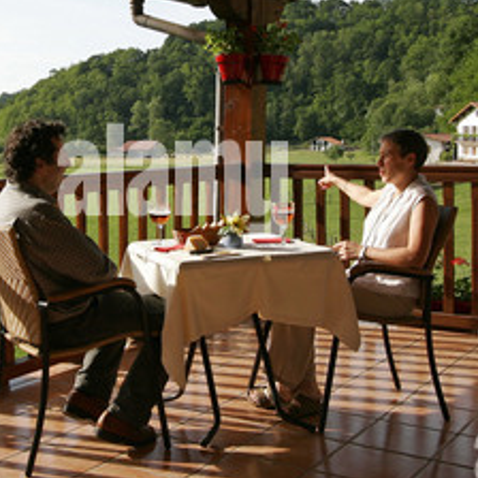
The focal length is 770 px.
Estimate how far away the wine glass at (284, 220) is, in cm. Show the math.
Endpoints: (283, 203), (283, 242)
True span ≈ 17.2 cm
Apparent span = 242 - 203 = 39 px
Depth = focal length * true span / apparent span = 770 * 17.2 / 39 = 339.6 cm
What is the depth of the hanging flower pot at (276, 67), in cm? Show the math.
Endpoints: (273, 53), (273, 84)
True span ≈ 19.7 cm
Apparent span = 84 - 53 = 31 px
Depth = focal length * true span / apparent span = 770 * 19.7 / 31 = 489.3 cm
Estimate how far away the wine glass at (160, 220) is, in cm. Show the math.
Endpoints: (151, 206), (164, 239)
True span ≈ 15.3 cm
Apparent span = sqrt((164 - 151)^2 + (239 - 206)^2) = 35 px
Depth = focal length * true span / apparent span = 770 * 15.3 / 35 = 336.6 cm
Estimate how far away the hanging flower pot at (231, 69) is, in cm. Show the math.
Endpoints: (215, 61), (247, 61)
True span ≈ 20.9 cm
Apparent span = 247 - 215 = 32 px
Depth = focal length * true span / apparent span = 770 * 20.9 / 32 = 502.9 cm
